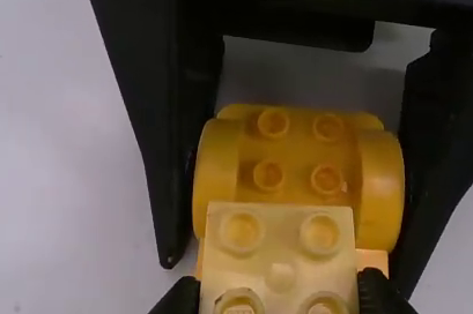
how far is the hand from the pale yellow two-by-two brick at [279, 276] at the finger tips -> Around 0.6 cm to the pale yellow two-by-two brick at [279, 276].
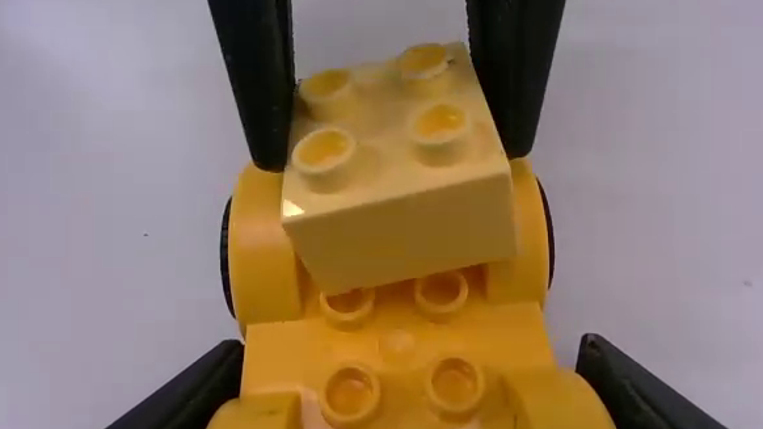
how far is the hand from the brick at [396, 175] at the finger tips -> Around 4.1 cm to the brick at [396, 175].
